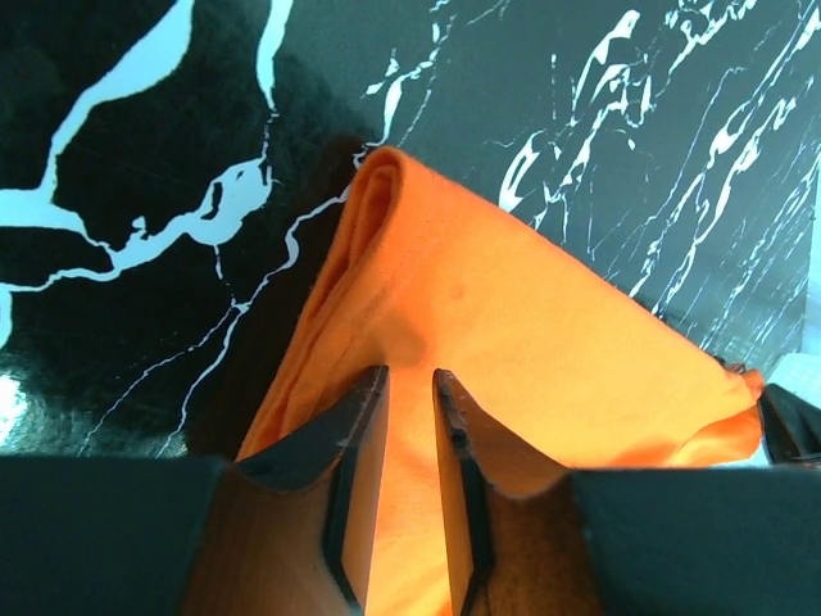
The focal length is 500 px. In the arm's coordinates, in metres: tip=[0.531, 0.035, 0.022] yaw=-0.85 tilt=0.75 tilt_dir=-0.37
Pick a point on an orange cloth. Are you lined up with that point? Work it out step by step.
Orange cloth: pixel (434, 281)
Going straight down, the gripper lands at: (398, 371)
Offset right in the picture ≈ 0.011 m
Offset up in the picture ≈ 0.028 m
Picture right, in the arm's axes = (cos(yaw), sin(yaw)) = (cos(-0.85), sin(-0.85)) = (0.660, -0.751)
Picture up, in the arm's axes = (-sin(yaw), cos(yaw)) = (0.751, 0.660)
Move = offset right · picture right + offset up · picture up = 0.011 · (0.660, -0.751) + 0.028 · (0.751, 0.660) = (0.028, 0.010) m
Target = tip + move = (0.531, 0.035) + (0.028, 0.010) = (0.559, 0.045) m
Length of the move = √(0.028² + 0.010²) = 0.030 m
Lined up (within 0.02 m)? 0.030 ≥ 0.02, so no
